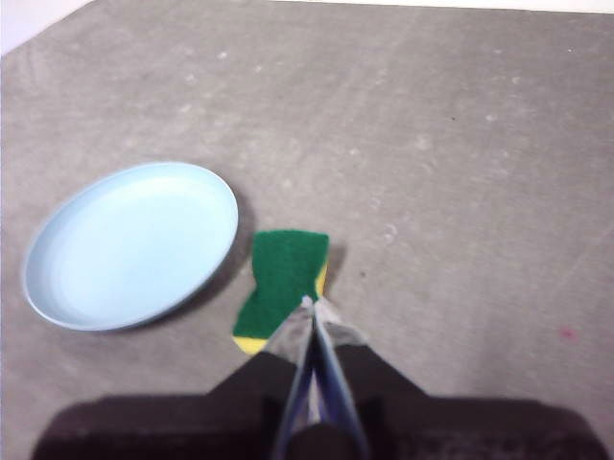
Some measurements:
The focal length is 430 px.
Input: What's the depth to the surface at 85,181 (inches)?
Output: Looks like 20.1 in.
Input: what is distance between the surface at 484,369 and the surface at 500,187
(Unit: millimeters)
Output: Approximately 188 mm.
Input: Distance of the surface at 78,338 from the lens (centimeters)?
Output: Maybe 36.8 cm.
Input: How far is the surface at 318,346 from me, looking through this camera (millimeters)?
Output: It's 111 mm away.
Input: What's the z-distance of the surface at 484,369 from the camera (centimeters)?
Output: Roughly 30.9 cm from the viewpoint.
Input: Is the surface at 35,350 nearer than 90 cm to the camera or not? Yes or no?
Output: yes
